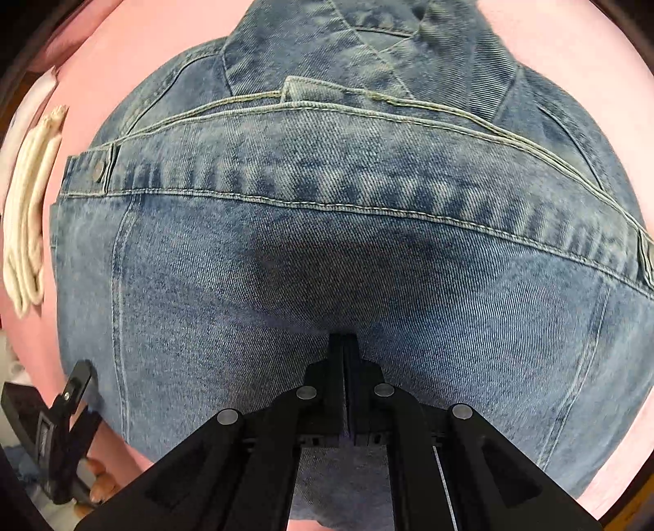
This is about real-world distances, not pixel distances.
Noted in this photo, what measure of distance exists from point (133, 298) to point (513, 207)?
189mm

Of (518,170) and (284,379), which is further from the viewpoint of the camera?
(284,379)

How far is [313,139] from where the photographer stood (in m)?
0.083

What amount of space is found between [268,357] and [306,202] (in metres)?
0.065

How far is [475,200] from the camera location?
3.01 inches

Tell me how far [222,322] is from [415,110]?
0.389ft

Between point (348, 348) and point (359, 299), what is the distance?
0.060ft

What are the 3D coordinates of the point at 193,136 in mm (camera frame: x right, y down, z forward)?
(-64, -66, 92)

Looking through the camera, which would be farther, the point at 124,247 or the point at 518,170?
the point at 124,247

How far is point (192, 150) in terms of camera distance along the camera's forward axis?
0.303ft

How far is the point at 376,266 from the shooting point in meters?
0.088

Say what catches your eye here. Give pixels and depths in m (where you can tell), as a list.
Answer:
- denim garment [327,184]: 0.084 m
- cream cloth [29,204]

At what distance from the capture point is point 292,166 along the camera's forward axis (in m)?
0.085

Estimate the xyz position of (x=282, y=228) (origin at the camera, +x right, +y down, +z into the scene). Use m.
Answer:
(-0.018, -0.018, 0.091)

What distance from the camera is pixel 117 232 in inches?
4.20

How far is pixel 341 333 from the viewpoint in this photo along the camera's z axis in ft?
0.308

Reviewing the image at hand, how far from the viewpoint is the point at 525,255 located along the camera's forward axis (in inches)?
3.01
